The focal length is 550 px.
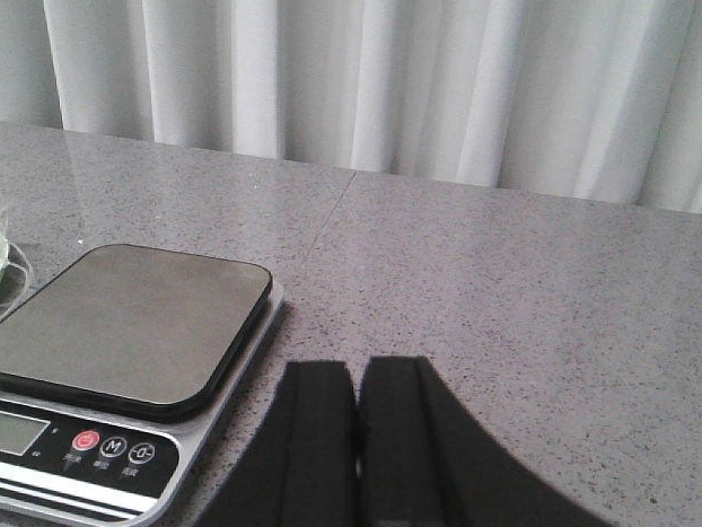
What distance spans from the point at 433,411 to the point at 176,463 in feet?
0.70

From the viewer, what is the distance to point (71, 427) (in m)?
0.28

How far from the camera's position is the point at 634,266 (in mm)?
512

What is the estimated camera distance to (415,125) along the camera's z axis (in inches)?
26.40

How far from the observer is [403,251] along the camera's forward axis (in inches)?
20.08

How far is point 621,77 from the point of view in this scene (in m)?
0.59

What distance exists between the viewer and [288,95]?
669mm

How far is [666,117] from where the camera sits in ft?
2.05

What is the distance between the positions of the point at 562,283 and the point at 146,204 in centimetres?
40.0

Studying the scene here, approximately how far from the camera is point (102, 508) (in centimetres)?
24.6

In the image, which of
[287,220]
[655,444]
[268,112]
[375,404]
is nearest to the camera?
[375,404]

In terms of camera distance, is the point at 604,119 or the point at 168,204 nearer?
the point at 168,204

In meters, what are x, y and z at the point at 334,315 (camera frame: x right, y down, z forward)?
(-0.012, 0.039, 0.415)

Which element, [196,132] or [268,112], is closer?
[268,112]

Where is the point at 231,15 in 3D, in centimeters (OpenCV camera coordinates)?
(-13.8, -28.7, 63.9)

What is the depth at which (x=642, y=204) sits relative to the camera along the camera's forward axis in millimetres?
666

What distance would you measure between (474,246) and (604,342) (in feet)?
0.50

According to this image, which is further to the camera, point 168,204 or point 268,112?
point 268,112

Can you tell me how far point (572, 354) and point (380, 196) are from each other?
0.944ft

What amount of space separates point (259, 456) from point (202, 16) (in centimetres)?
68.0

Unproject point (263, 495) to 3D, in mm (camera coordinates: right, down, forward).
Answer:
(-11, 29, 71)

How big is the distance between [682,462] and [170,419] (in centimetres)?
28.0

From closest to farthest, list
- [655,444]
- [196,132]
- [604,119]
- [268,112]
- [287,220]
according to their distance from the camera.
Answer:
[655,444] < [287,220] < [604,119] < [268,112] < [196,132]
